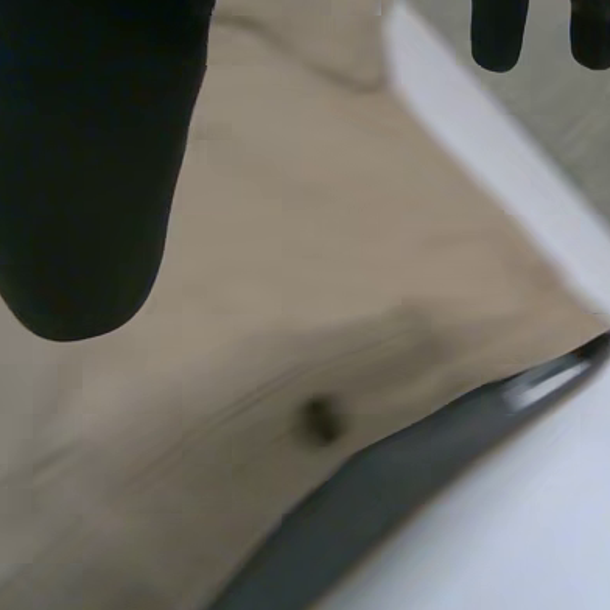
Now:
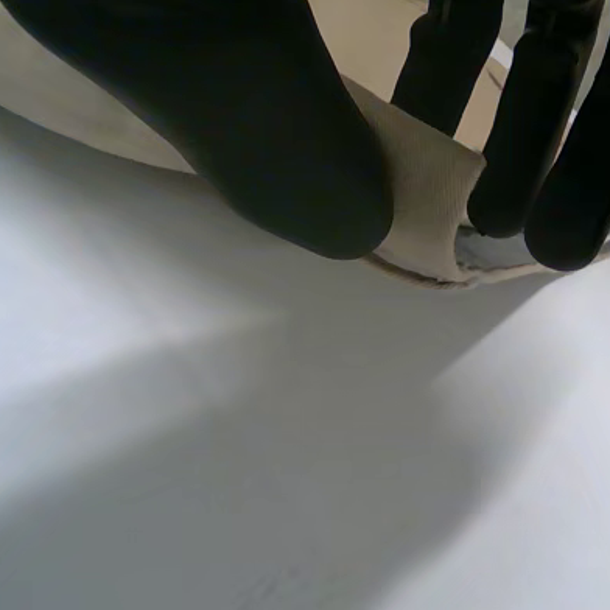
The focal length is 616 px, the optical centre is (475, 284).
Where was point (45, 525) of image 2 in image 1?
out of view
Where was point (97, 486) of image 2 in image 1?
out of view
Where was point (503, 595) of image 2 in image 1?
out of view
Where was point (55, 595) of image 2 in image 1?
out of view
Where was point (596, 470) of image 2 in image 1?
[493, 586]
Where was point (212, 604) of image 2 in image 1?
out of view
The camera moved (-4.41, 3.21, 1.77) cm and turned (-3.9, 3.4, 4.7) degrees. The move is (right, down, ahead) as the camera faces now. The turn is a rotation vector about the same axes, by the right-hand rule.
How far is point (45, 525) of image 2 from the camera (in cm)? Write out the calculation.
Same point in image 1: out of view, so can't triangulate
Estimated depth: about 11.8 cm
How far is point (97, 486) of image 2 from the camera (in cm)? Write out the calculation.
Same point in image 1: out of view, so can't triangulate
Estimated depth: about 12.8 cm
